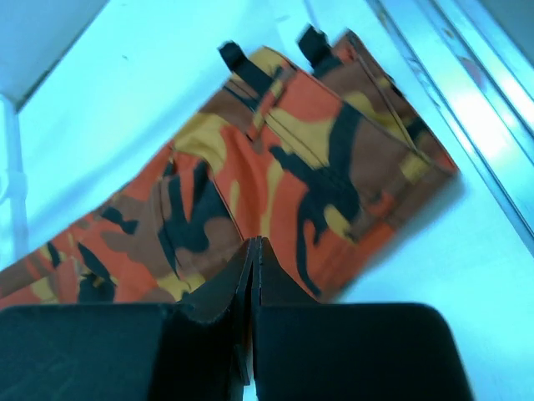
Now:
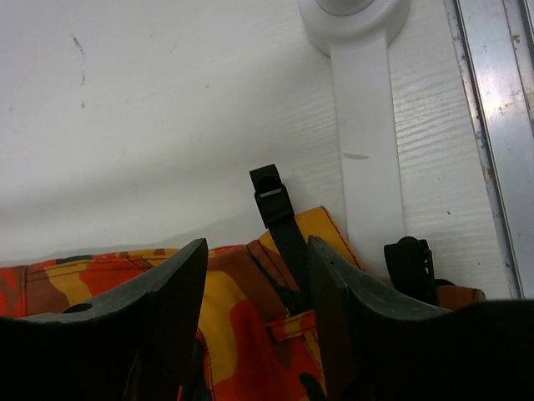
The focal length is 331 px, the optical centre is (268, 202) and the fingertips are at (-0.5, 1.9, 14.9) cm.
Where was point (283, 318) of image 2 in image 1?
[253, 120]
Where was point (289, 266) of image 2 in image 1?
[250, 84]
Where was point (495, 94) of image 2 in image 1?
out of view
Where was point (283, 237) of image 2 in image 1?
[243, 70]
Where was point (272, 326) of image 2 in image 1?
[248, 132]
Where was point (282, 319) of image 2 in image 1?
[252, 121]
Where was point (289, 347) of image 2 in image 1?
[260, 137]
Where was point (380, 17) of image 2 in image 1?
out of view
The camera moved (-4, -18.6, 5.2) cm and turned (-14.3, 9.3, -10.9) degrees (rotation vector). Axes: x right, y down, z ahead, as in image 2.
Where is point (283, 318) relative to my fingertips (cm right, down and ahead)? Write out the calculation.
Same point in image 1: (253, 120)
Lens distortion: small
Without the rotation = (253, 120) rotated by (14.3, -9.3, 10.9) degrees = (220, 15)
Shift in y = 15 - 318 = -303 px
Pixels from centre = 15 - 202 = -187 px
Depth = (focal length * move down - pixels from centre * move ahead) / shift = (331 * (-18.6) - (-187) * 5.2) / (-303) = (-6156.6 - (-972.4)) / (-303) = -5184.2 / (-303) = 17.1 cm
Right of the camera = (x - centre x) * depth / focal length = (283 - 268) * 17.1 / 331 = 0.8 cm
Down from the camera = (y - centre y) * depth / focal length = (318 - 202) * 17.1 / 331 = 6.0 cm
From the fingertips = (right, down, depth) - fingertips = (0.8, 6.0, 17.1) - (-0.5, 1.9, 14.9) = (1.3, 4.1, 2.2) cm
Would closing now pinch that exact spot? no
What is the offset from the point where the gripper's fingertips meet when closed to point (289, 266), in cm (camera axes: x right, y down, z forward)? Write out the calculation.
Same point in image 1: (250, 84)
Lens distortion: small
Without the rotation = (250, 84) rotated by (14.3, -9.3, 10.9) degrees = (224, -31)
Shift in y = -31 - 266 = -297 px
Pixels from centre = -31 - 202 = -233 px
Depth = (focal length * move down - pixels from centre * move ahead) / shift = (331 * (-18.6) - (-233) * 5.2) / (-297) = (-6156.6 - (-1211.6)) / (-297) = -4945 / (-297) = 16.6 cm
Right of the camera = (x - centre x) * depth / focal length = (289 - 268) * 16.6 / 331 = 1.1 cm
Down from the camera = (y - centre y) * depth / focal length = (266 - 202) * 16.6 / 331 = 3.2 cm
From the fingertips = (right, down, depth) - fingertips = (1.1, 3.2, 16.6) - (-0.5, 1.9, 14.9) = (1.6, 1.3, 1.7) cm
Would closing now pinch that exact spot? no
